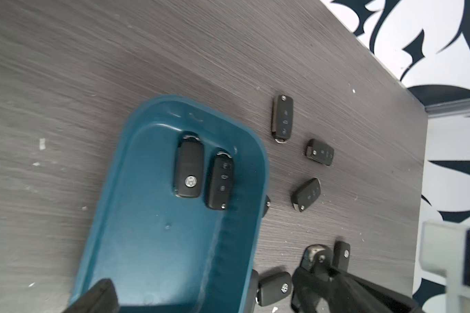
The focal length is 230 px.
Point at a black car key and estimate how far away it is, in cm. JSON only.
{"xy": [188, 172], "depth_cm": 26.5}
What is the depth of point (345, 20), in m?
0.487
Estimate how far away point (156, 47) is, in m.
0.271
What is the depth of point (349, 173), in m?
0.478
